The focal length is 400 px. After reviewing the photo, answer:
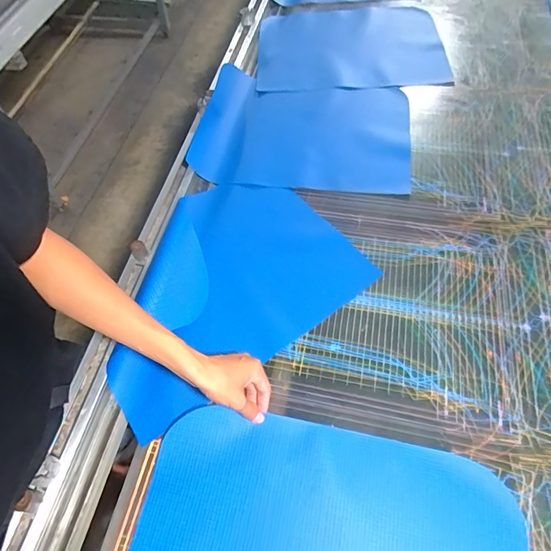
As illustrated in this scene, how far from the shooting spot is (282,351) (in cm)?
63.4

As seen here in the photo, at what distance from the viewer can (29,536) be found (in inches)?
19.74

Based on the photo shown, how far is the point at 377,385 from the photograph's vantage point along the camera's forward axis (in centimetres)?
60.8

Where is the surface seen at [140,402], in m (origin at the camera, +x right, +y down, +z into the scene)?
(-0.201, 0.190, 0.587)

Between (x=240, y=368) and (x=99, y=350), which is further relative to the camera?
(x=99, y=350)

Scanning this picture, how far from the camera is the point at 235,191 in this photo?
84.0cm

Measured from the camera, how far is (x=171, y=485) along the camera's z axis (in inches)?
20.94

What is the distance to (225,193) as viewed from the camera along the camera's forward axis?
2.759ft

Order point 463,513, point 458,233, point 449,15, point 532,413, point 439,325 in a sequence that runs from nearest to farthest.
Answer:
1. point 463,513
2. point 532,413
3. point 439,325
4. point 458,233
5. point 449,15

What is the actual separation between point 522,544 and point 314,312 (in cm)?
40.0

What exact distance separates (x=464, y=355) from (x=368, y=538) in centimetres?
30.0

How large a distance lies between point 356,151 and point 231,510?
726 mm

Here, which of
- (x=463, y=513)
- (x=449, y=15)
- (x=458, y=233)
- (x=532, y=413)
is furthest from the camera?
(x=449, y=15)

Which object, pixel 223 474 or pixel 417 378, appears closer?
pixel 223 474

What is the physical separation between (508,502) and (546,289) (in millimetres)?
351

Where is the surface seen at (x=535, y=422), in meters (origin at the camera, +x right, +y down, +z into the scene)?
(0.359, 0.205, 0.574)

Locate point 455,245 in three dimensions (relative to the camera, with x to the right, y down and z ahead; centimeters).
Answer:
(32.0, -5.2, 74.5)

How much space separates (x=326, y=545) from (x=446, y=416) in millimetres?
238

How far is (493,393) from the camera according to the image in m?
0.595

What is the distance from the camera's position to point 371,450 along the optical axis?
556 mm

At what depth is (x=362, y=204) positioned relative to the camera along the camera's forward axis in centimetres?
80.8

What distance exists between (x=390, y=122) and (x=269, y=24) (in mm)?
519

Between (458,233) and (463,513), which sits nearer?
(463,513)
